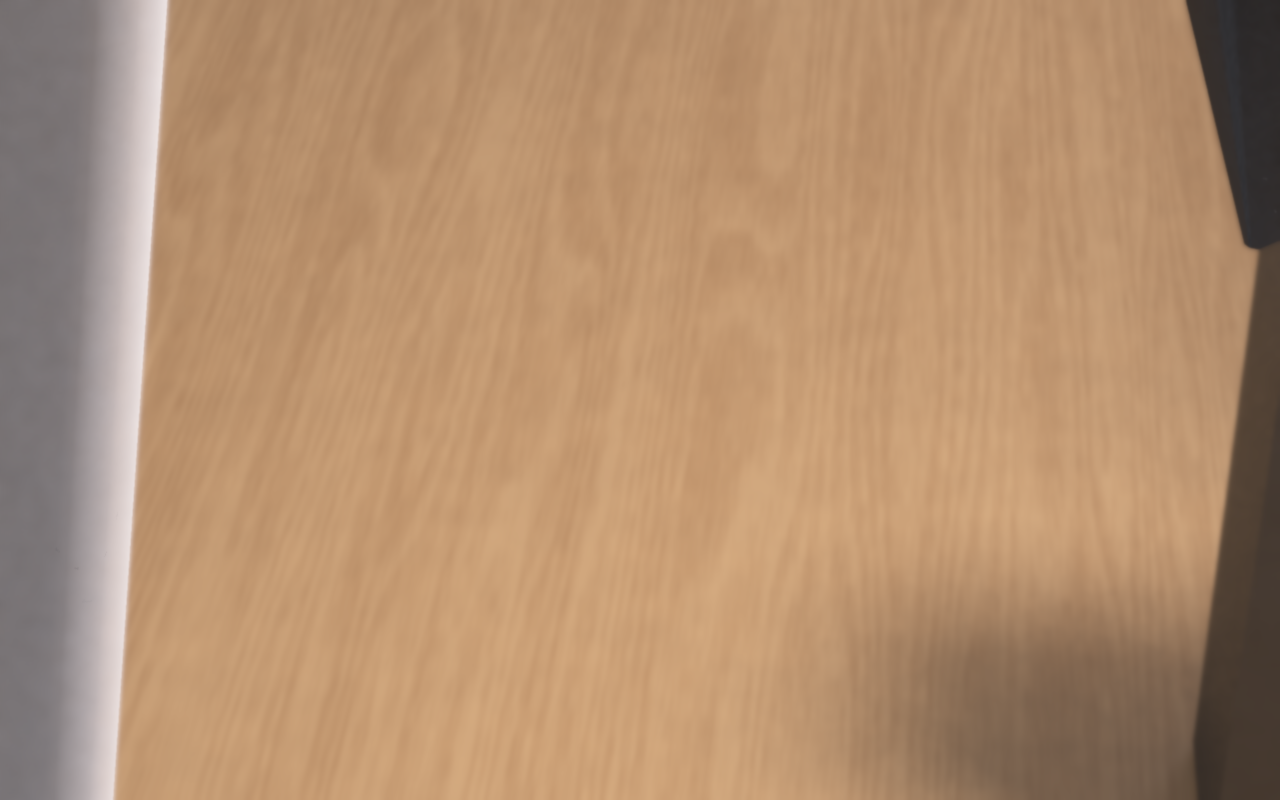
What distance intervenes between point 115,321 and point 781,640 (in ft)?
5.921

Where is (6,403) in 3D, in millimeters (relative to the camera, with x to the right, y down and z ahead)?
(-97, 1, 445)

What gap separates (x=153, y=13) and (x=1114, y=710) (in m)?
1.812

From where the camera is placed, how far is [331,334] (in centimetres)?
257.4

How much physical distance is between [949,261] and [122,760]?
0.929m

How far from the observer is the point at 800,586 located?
7.497 ft

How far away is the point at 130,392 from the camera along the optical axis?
465 millimetres

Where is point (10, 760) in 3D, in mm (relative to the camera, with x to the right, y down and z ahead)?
(-105, 60, 487)

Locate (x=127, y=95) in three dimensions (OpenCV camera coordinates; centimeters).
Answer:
(-7.5, -4.5, 42.7)

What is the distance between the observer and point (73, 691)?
1.596ft

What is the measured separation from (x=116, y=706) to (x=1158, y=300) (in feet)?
7.126

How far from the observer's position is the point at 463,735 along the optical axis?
2.152m

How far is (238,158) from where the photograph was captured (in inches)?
110.91

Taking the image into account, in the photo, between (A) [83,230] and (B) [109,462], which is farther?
(B) [109,462]

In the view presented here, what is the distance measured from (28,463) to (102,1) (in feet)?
0.261

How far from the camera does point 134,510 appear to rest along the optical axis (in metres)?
2.374

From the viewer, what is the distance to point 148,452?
2.438m

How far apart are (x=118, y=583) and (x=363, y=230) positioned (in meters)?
2.239

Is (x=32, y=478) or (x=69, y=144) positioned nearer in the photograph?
(x=69, y=144)

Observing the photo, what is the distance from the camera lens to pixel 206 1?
3.075m
